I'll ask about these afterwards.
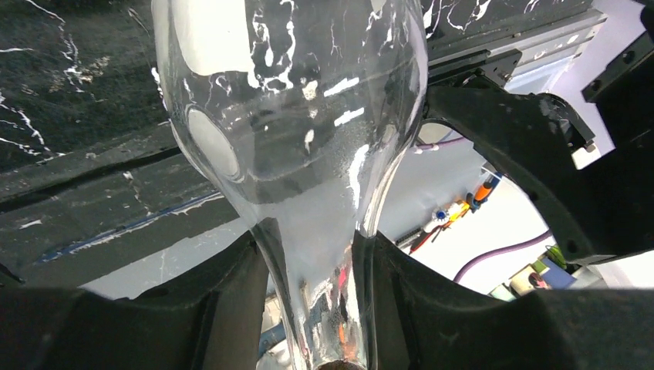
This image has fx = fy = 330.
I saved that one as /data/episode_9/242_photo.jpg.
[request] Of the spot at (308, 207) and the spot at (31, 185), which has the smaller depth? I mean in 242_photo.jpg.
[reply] The spot at (308, 207).
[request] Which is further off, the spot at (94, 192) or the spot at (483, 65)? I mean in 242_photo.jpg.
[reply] The spot at (483, 65).
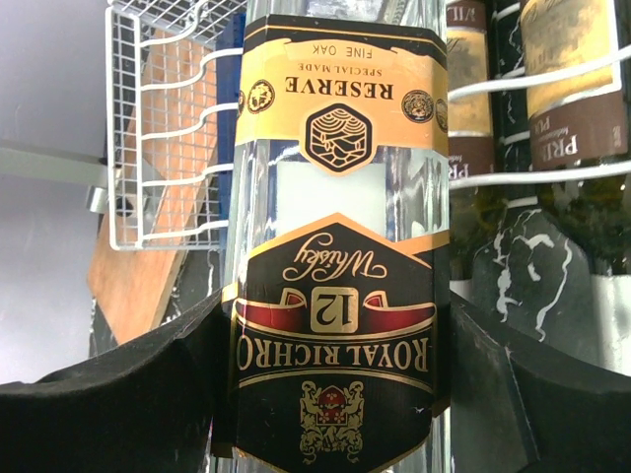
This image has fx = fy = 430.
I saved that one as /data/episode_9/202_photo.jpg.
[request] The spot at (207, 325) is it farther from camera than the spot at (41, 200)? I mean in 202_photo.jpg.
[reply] No.
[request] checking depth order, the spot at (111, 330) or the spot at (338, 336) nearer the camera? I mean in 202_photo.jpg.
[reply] The spot at (338, 336).
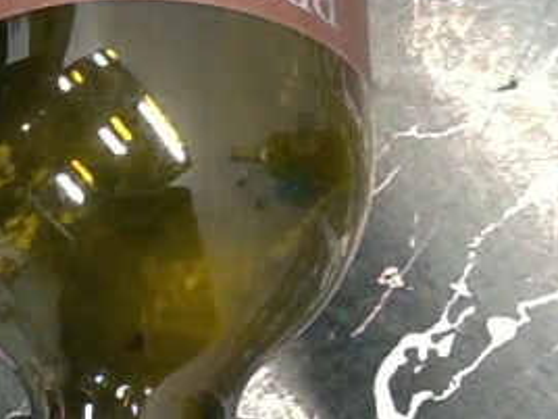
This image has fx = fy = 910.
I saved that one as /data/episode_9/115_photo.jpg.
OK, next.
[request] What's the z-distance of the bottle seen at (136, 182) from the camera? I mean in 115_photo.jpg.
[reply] 11.2 cm.
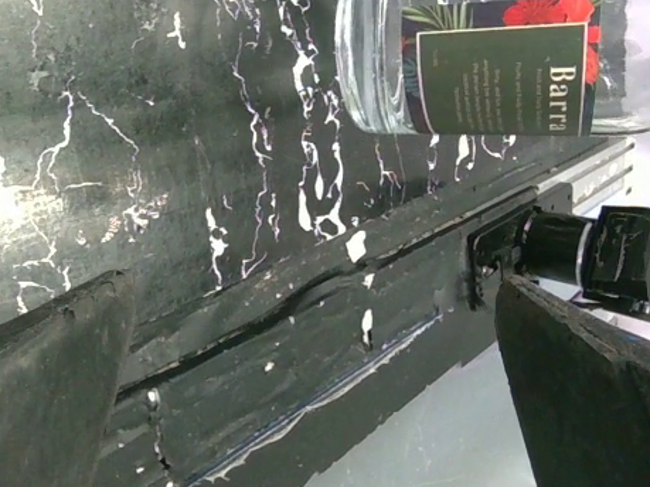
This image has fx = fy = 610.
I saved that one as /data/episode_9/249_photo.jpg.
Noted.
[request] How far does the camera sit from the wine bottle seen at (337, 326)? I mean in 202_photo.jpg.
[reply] 10.5 cm.
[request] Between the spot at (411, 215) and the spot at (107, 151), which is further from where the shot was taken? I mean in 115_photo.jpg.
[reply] The spot at (411, 215).
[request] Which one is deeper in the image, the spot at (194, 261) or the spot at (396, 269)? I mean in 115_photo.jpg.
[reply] The spot at (396, 269).
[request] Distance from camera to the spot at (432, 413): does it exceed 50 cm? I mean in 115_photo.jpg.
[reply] No.
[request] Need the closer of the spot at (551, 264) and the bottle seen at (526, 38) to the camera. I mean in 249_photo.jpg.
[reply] The bottle seen at (526, 38).
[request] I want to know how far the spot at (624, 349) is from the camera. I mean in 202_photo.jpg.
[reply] 18.7 cm.
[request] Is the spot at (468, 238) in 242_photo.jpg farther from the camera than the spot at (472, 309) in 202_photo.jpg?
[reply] Yes.
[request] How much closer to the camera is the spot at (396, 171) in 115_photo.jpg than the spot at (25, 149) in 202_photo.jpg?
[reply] 22.4 cm.
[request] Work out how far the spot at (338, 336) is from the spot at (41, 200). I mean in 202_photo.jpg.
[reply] 76.9 cm.
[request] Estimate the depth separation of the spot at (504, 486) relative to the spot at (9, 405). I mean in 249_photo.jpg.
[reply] 56.7 cm.
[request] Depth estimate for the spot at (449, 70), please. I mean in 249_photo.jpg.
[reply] 25.6 cm.
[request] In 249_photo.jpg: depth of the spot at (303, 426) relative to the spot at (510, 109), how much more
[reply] 13.4 cm.
